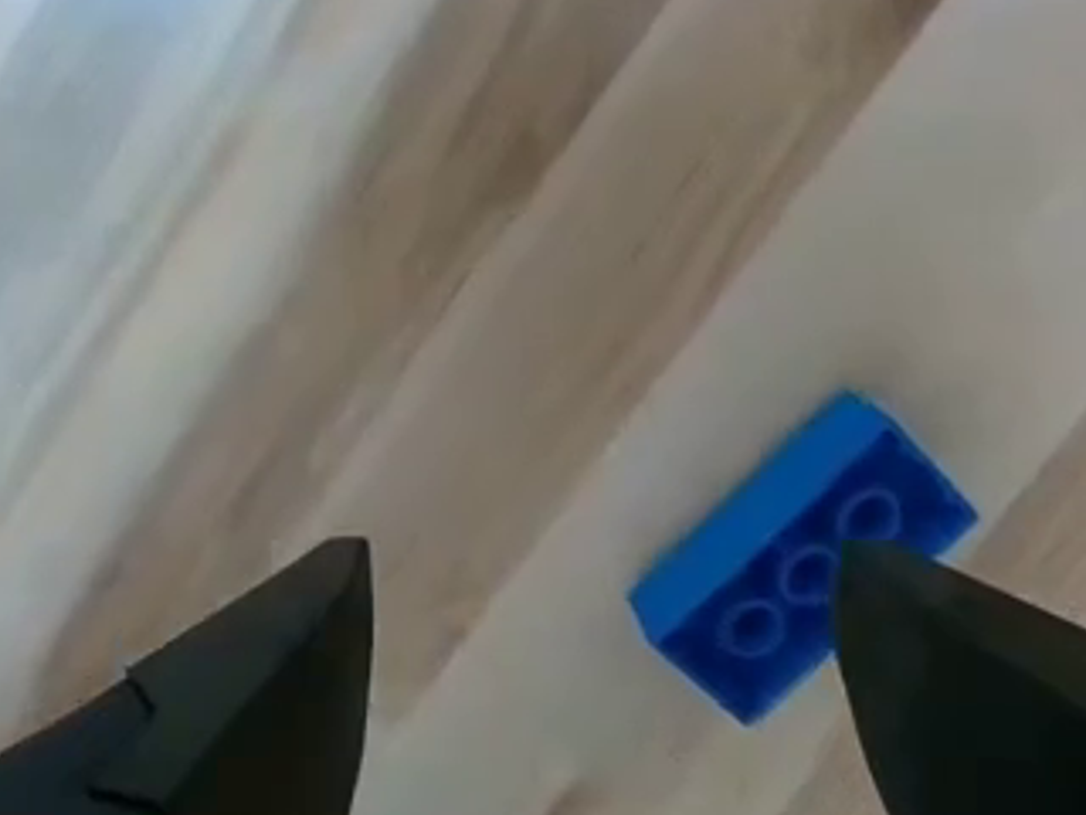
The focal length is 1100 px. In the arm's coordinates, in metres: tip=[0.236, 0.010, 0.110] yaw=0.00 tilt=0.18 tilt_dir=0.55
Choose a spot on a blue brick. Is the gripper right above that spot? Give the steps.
Blue brick: at (802, 558)
Where the gripper would land: (466, 360)
Error right in the image ≈ 0.064 m
Error up in the image ≈ -0.039 m
Image right, in the arm's axes = (cos(yaw), sin(yaw)) = (cos(0.00), sin(0.00)) = (1.000, 0.000)
Image up, in the arm's axes = (-sin(yaw), cos(yaw)) = (0.000, 1.000)
Move = error right · image right + error up · image up = 0.064 · (1.000, 0.000) + (-0.039) · (0.000, 1.000) = (0.064, -0.039) m
Goal = tip + move = (0.236, 0.010) + (0.064, -0.039) = (0.300, -0.029) m
Distance to move = √(0.064² + (-0.039)²) = 0.075 m
Lined up (within 0.02 m)? 0.075 ≥ 0.02, so no
